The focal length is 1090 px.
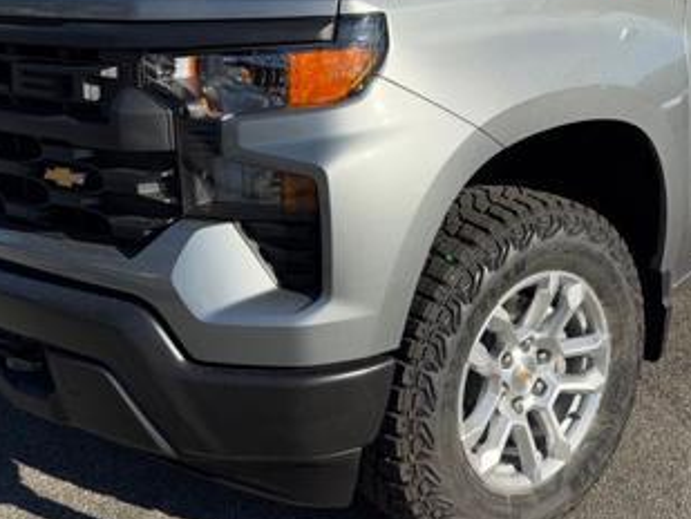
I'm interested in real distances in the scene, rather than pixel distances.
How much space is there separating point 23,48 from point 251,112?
1.86 ft

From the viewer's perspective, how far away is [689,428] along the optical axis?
3.32 m

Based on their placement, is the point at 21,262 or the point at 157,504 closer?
the point at 21,262

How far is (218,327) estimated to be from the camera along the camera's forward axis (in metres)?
2.09

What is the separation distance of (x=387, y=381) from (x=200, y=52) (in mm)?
750

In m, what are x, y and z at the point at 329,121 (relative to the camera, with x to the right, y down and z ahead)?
(-0.03, -0.26, 2.01)

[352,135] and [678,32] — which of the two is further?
[678,32]

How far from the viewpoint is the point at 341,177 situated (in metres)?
2.02

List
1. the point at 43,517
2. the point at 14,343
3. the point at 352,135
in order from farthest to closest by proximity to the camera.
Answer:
the point at 43,517
the point at 14,343
the point at 352,135

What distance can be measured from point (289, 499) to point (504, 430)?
1.87ft

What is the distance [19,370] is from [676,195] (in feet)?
5.52

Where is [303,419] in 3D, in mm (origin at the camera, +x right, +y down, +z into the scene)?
(-80, 307, 2147)

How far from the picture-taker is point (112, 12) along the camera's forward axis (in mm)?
2104

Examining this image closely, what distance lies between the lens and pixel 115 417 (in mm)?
2282

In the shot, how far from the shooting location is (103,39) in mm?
2099

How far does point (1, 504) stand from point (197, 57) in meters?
1.51

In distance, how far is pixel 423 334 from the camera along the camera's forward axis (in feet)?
7.43

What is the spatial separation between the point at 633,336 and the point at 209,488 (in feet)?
4.00

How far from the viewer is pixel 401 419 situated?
229cm

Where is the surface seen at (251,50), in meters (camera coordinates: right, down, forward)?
(-0.18, -0.39, 2.04)

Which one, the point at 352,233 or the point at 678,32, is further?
the point at 678,32

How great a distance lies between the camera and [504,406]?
2.58 m

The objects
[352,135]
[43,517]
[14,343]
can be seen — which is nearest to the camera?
[352,135]
